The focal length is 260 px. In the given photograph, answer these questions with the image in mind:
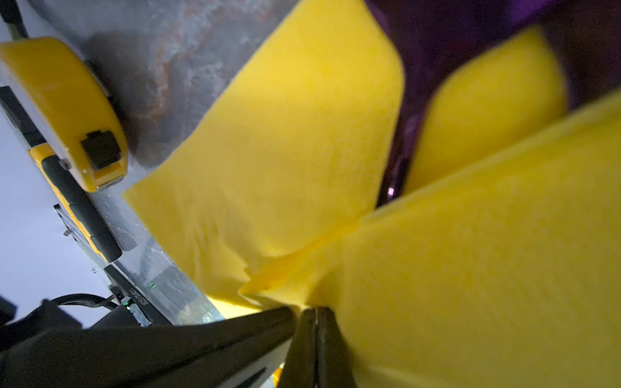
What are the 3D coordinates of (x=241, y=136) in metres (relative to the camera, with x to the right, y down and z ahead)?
(-0.020, -0.016, 0.076)

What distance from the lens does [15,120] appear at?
234 mm

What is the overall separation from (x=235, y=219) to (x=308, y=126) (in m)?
0.054

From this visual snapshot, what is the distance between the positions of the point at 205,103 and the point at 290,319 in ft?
0.264

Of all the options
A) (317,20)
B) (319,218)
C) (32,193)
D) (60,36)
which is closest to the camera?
(317,20)

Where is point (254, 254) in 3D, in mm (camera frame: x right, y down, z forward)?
(-22, 22, 105)

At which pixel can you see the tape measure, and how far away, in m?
(62, 110), 0.100 m

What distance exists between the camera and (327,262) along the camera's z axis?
0.259 feet

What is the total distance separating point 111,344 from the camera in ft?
0.267

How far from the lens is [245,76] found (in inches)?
2.54

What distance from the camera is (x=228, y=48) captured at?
66mm

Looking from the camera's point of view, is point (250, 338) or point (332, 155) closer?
point (332, 155)

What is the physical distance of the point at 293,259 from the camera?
0.091 meters

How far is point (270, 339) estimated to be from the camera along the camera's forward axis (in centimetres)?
9.9

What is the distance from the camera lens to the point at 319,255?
0.080 metres

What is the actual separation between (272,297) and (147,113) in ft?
0.290

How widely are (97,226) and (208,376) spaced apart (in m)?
0.266

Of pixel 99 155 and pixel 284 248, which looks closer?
pixel 284 248
